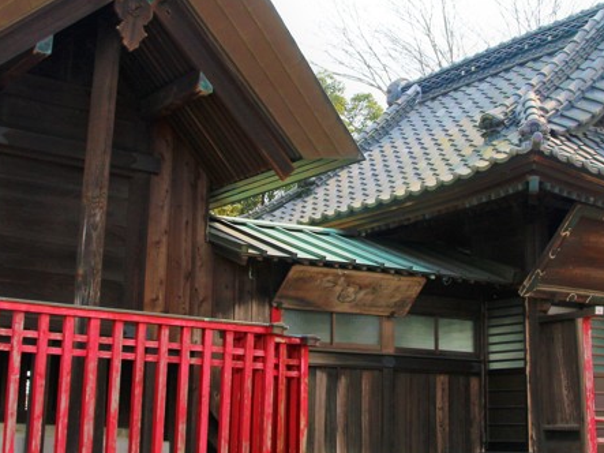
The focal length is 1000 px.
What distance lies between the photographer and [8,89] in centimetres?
923

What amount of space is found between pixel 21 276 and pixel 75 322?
1.70m

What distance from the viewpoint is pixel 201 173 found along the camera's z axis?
34.3 feet

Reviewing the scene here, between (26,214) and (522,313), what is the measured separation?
20.8 feet

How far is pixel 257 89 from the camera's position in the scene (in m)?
9.51

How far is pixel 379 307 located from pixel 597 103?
4454 millimetres

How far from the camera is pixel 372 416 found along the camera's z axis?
1177 centimetres

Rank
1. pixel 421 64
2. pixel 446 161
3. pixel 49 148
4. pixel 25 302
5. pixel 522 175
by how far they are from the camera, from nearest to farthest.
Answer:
pixel 25 302, pixel 49 148, pixel 522 175, pixel 446 161, pixel 421 64

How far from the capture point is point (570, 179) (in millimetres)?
11648

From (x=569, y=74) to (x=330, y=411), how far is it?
20.4 ft

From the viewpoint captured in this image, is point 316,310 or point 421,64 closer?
point 316,310

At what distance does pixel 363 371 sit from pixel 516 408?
2075 millimetres

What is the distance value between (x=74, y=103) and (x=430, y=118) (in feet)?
29.1

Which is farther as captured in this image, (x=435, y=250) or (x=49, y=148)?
(x=435, y=250)

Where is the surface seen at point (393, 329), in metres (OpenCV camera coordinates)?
(1.12, 1.25, 12.12)

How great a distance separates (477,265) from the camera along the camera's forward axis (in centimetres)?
1302

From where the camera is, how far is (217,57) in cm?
932

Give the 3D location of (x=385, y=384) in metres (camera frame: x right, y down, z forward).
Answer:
(1.00, 1.88, 11.95)

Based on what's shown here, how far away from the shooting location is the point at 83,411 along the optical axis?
7474 mm

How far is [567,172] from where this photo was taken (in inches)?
453

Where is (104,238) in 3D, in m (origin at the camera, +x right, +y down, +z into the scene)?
(-1.78, 0.10, 9.13)

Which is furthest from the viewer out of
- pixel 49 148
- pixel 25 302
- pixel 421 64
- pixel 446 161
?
pixel 421 64

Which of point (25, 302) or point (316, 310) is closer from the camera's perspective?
point (25, 302)
